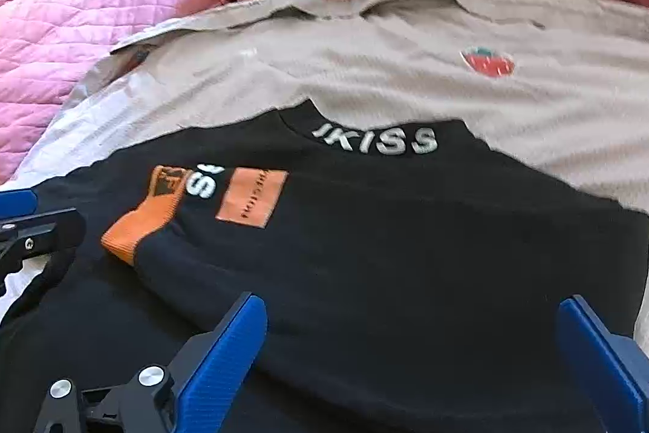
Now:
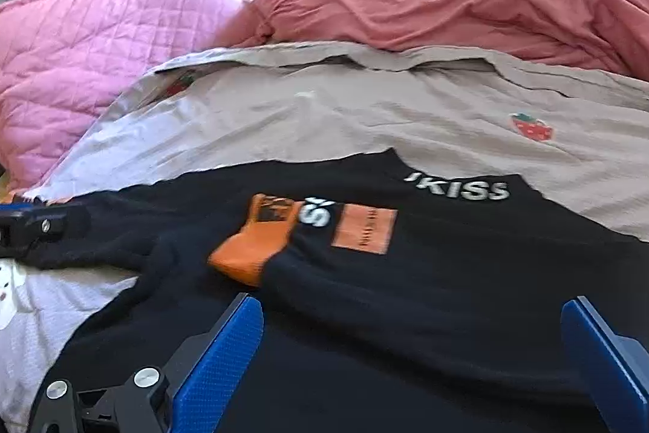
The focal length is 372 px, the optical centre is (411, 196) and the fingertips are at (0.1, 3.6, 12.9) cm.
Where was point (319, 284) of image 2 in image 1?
[182, 265]
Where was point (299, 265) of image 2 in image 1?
[174, 243]
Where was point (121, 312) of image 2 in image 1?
[35, 298]
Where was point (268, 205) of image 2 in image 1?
[164, 177]
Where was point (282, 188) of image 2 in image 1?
[187, 157]
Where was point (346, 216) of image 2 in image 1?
[233, 183]
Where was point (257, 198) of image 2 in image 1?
[156, 170]
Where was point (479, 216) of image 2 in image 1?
[393, 175]
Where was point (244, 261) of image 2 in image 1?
[126, 240]
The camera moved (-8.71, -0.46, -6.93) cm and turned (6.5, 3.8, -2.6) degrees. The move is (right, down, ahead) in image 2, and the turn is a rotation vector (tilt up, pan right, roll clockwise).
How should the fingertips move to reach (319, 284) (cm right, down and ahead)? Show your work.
Match in image 1: (182, 265)
Lens distortion: too large to triangulate
Estimated depth: about 24.0 cm
Right of the camera: about -6.2 cm
Down from the camera: about 5.9 cm
From the fingertips = (right, down, depth) - fingertips = (-6.2, 5.9, 24.0) - (0.1, 3.6, 12.9) = (-6.3, 2.3, 11.1) cm
Is that point where the fingertips would close? no
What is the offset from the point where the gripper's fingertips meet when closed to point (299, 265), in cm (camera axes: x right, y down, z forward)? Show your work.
Match in image 1: (174, 243)
Lens distortion: too large to triangulate
Estimated depth: about 25.5 cm
Right of the camera: about -8.0 cm
Down from the camera: about 4.9 cm
From the fingertips = (right, down, depth) - fingertips = (-8.0, 4.9, 25.5) - (0.1, 3.6, 12.9) = (-8.1, 1.3, 12.6) cm
Is that point where the fingertips would close? no
